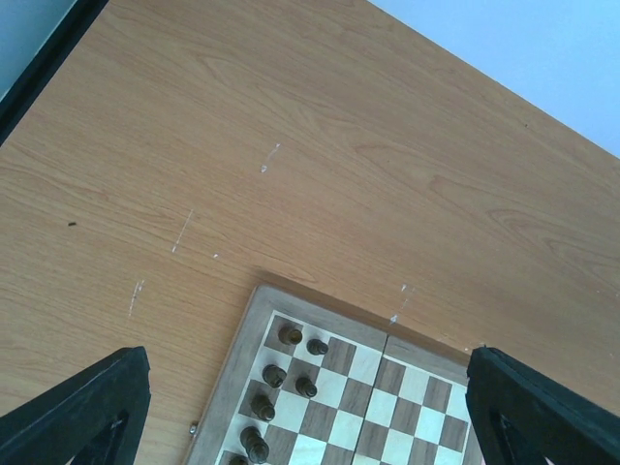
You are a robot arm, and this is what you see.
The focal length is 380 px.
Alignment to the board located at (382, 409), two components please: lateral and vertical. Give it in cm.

7.2cm to the right and 24.0cm down

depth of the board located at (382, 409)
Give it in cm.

37.0cm

